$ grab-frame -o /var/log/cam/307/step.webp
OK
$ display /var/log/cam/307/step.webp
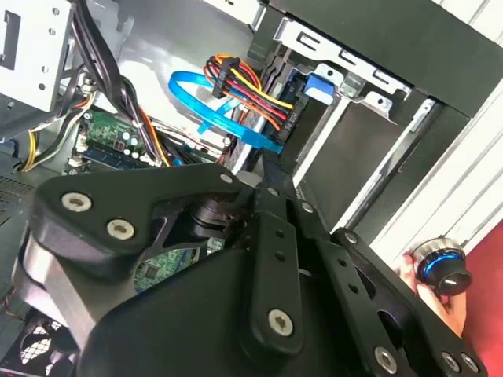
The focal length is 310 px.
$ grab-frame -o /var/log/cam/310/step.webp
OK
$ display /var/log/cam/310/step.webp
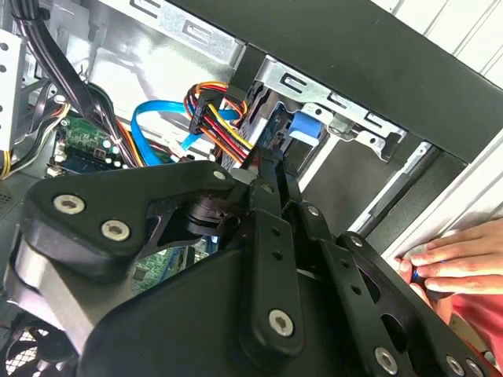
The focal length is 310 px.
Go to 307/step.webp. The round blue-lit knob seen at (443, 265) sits 40.5 cm from the camera.
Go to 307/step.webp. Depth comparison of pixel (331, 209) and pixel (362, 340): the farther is pixel (331, 209).
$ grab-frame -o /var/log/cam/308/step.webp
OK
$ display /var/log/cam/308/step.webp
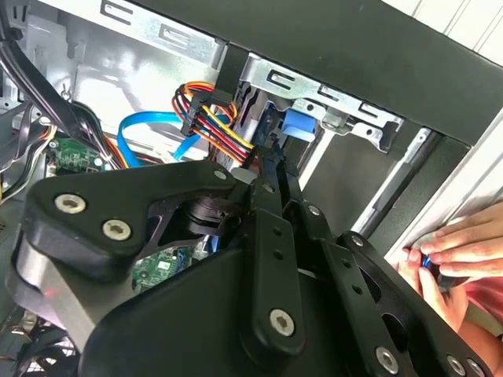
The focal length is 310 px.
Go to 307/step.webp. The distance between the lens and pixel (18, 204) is 29.7 cm.
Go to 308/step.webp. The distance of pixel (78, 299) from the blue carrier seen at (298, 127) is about 12.3 cm.
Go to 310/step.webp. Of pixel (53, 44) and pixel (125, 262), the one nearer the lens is pixel (125, 262).
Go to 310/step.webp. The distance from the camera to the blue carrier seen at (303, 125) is 16.4 cm.
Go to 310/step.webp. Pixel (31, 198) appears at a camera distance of 6.5 cm.
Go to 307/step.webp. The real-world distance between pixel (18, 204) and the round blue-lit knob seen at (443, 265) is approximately 49.5 cm.
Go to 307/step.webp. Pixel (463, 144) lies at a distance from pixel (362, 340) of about 39.5 cm.
